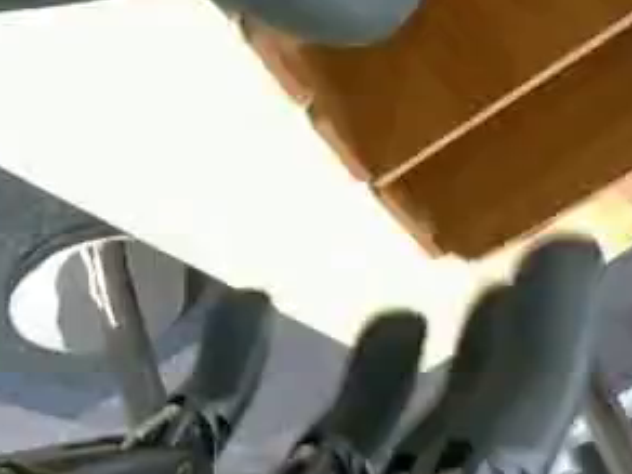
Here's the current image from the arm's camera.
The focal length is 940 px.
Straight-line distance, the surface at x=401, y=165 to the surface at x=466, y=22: 41mm.
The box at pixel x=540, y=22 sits 224mm from the camera.
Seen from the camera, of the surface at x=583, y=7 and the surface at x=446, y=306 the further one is the surface at x=446, y=306.
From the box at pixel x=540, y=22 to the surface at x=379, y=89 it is 43mm.
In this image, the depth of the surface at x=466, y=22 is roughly 235mm.
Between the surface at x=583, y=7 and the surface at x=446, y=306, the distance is 377mm.
